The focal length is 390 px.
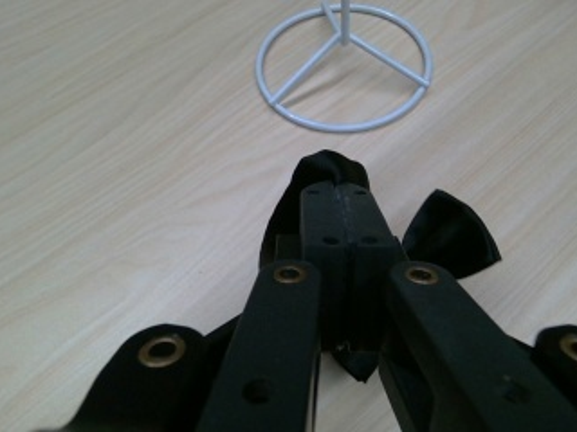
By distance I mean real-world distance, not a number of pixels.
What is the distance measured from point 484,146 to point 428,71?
7.5 centimetres

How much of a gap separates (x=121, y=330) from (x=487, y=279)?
0.706 feet

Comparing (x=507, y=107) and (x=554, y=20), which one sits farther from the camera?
(x=554, y=20)

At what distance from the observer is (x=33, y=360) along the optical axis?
230mm

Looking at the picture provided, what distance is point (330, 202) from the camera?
0.118 m

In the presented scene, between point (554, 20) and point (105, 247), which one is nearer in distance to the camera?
point (105, 247)

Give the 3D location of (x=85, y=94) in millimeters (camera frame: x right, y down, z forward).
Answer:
(-165, -99, 325)

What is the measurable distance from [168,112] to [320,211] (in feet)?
0.777

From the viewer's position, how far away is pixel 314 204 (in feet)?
0.373

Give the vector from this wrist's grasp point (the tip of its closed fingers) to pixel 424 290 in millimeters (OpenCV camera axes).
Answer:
(10, 12, -40)

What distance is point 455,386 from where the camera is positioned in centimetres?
5.2

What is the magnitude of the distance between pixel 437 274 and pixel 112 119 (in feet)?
0.977

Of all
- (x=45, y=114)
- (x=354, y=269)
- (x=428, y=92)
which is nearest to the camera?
(x=354, y=269)

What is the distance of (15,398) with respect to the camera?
8.72 inches

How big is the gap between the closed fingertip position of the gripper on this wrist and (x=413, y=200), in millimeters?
153

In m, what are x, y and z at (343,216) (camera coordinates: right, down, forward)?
(0.015, 0.000, 0.103)

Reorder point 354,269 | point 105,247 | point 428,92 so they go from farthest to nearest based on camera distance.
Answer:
point 428,92 > point 105,247 > point 354,269

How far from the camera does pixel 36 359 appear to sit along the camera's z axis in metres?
0.230

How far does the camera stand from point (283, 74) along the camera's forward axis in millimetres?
312

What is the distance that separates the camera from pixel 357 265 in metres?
0.086

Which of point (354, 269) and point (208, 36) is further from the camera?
point (208, 36)

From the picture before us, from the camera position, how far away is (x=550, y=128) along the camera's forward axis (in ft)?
0.857

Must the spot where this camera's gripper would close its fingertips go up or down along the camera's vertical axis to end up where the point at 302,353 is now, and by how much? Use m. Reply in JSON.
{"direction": "down", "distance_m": 0.018}

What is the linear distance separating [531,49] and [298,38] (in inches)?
7.30

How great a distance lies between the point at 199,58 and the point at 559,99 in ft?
0.919

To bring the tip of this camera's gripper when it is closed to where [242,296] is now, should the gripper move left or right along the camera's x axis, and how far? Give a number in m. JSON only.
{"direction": "left", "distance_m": 0.042}

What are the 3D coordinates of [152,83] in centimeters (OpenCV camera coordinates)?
(-11.0, -10.8, 32.2)
